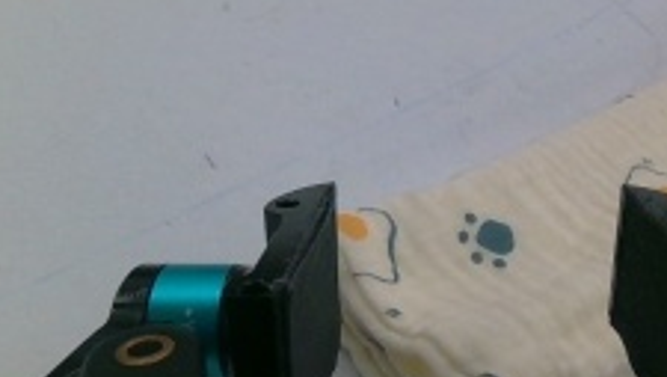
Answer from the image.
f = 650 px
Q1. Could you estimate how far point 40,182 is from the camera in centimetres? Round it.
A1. 18 centimetres

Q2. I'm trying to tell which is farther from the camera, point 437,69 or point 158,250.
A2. point 437,69

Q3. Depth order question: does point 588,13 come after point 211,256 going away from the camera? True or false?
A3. true

